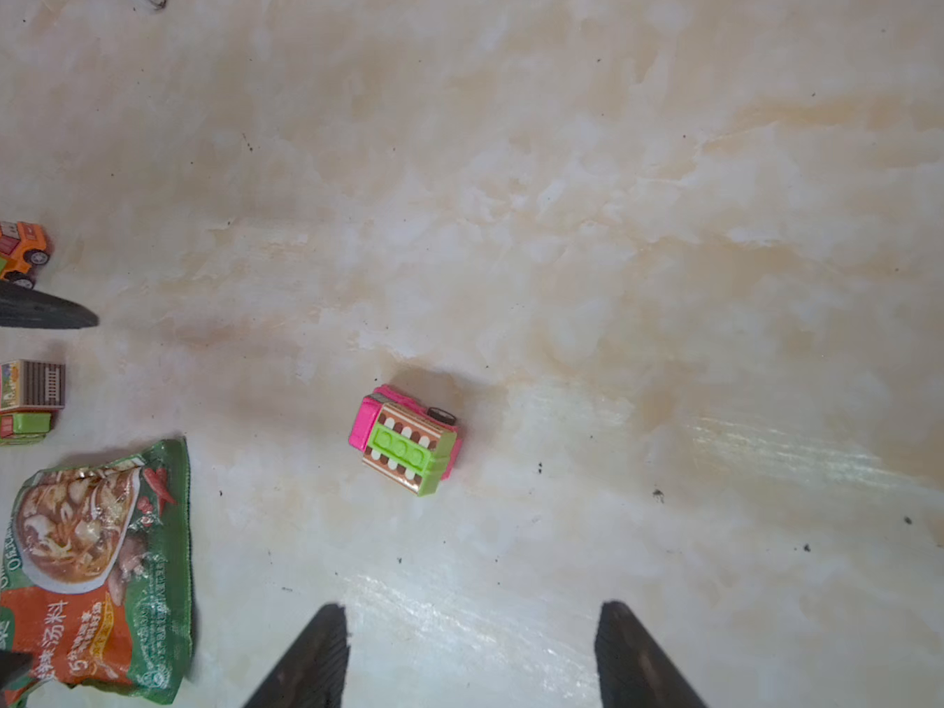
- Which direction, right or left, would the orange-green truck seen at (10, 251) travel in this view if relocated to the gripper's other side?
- right
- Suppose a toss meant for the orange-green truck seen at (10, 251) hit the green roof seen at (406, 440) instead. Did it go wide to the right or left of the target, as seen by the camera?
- right
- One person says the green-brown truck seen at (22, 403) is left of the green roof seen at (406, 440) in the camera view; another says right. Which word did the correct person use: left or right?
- left
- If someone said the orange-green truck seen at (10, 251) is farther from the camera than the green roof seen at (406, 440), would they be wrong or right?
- right
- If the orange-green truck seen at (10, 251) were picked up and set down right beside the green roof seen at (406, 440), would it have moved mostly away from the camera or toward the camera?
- toward the camera
